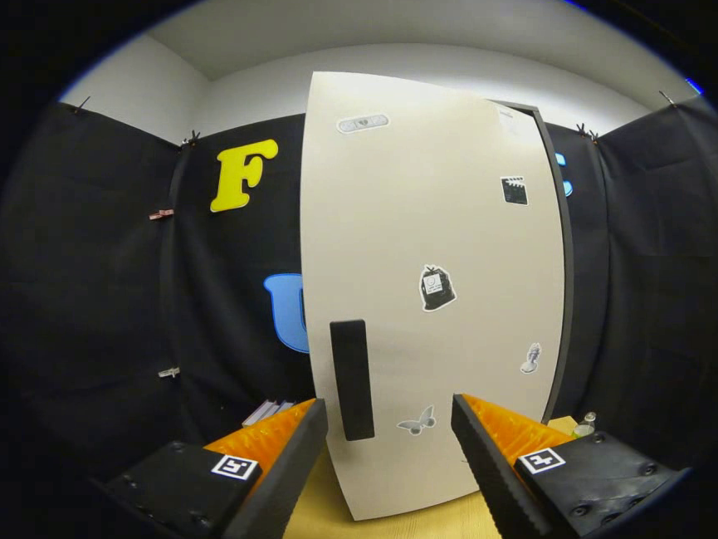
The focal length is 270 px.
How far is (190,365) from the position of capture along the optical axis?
2.725 ft

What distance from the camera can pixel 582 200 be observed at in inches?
28.58

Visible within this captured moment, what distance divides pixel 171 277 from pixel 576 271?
1491mm

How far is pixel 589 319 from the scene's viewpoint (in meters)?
0.72

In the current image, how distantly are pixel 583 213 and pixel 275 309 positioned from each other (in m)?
1.16

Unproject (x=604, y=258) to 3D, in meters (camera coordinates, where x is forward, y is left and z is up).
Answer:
(0.702, -0.901, 0.068)

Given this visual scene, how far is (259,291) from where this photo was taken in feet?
2.83

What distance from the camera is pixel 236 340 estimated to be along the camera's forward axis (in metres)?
0.84

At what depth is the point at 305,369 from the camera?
82.4 cm

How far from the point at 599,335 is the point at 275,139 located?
151.4cm

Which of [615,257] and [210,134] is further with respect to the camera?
[210,134]

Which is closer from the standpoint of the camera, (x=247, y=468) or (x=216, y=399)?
(x=247, y=468)

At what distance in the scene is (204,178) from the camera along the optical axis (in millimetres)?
920

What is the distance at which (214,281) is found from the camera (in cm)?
86.9

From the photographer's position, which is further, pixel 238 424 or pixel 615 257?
pixel 238 424

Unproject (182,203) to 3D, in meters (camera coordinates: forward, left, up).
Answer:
(0.900, 0.718, 0.316)

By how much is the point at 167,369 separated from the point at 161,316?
0.23m
